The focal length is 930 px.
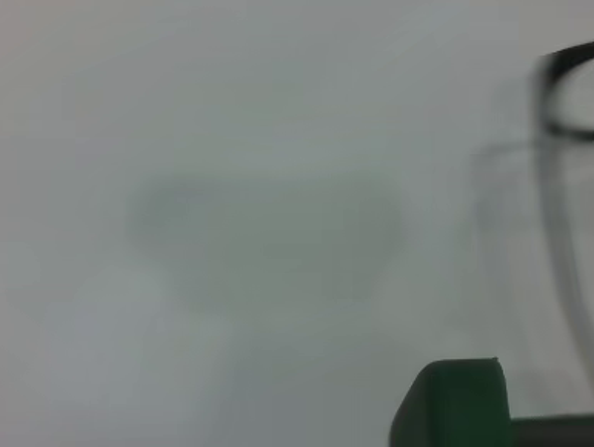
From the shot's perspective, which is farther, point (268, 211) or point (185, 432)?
point (268, 211)

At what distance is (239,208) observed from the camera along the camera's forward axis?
36.9cm

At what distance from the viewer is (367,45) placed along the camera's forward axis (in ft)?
1.334

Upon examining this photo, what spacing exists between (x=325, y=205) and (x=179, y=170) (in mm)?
62

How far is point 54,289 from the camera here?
35.5cm

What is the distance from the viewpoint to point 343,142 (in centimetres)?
38.2

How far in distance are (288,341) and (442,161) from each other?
0.097 m

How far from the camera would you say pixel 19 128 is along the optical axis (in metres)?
0.394

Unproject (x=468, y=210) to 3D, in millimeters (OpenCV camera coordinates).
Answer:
(65, -5, 362)

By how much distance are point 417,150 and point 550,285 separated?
7.6 centimetres

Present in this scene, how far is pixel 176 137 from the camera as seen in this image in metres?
0.387

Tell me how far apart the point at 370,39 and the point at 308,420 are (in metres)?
0.172

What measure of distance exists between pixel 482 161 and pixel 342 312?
85 mm

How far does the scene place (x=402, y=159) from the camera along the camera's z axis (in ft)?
1.233

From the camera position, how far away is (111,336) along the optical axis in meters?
0.343

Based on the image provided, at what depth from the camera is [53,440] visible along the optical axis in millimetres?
324

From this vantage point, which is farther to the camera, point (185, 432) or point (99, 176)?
point (99, 176)

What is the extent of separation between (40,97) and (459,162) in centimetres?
17.8

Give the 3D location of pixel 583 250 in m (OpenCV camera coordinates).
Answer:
(0.105, 0.010, 0.350)

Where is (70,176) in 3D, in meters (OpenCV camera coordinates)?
(-0.092, -0.019, 0.381)

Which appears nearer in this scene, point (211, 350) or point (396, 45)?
point (211, 350)
